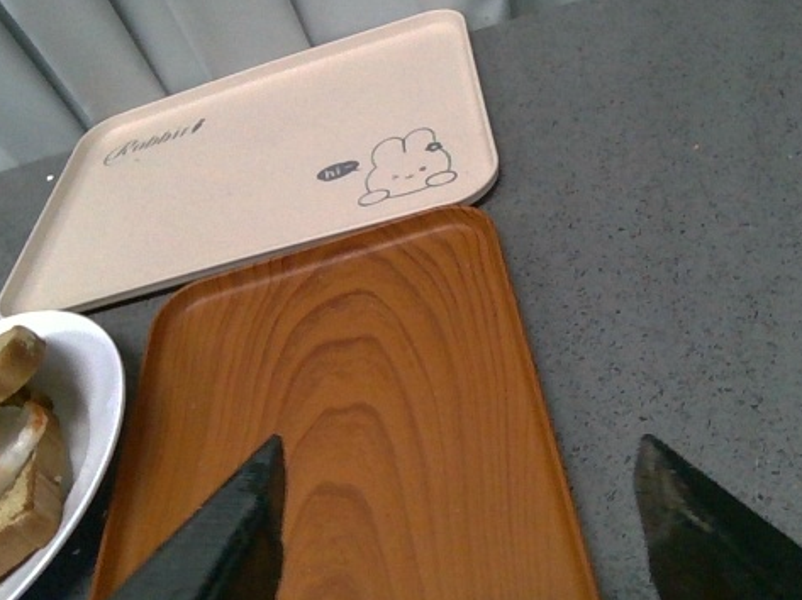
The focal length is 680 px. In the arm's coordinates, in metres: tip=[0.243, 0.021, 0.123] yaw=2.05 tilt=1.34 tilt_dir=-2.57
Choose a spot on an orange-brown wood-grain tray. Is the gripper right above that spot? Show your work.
Orange-brown wood-grain tray: at (370, 346)
Going straight down, the gripper lands: below the image
Error right in the image ≈ -0.080 m
Error up in the image ≈ 0.186 m
Image right, in the arm's axes = (cos(yaw), sin(yaw)) = (cos(2.05), sin(2.05)) = (-0.461, 0.887)
Image up, in the arm's axes = (-sin(yaw), cos(yaw)) = (-0.887, -0.461)
Move = error right · image right + error up · image up = -0.080 · (-0.461, 0.887) + 0.186 · (-0.887, -0.461) = (-0.128, -0.157) m
Goal = tip + move = (0.243, 0.021) + (-0.128, -0.157) = (0.115, -0.136) m
Distance to move = √((-0.128)² + (-0.157)²) = 0.203 m
Lined up (within 0.02 m)? 0.203 ≥ 0.02, so no
